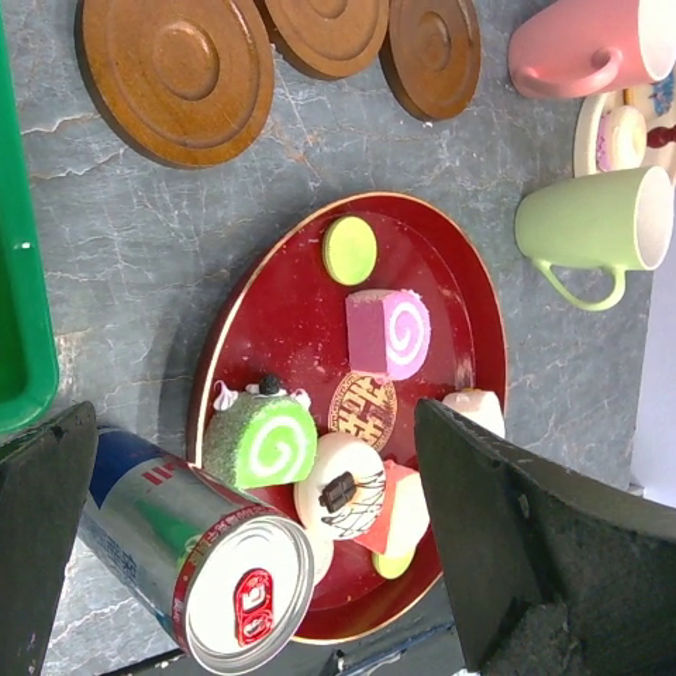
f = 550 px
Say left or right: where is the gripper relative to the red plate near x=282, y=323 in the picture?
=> left
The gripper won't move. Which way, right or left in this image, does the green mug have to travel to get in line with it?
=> left
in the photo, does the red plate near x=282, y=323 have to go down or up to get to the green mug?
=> up
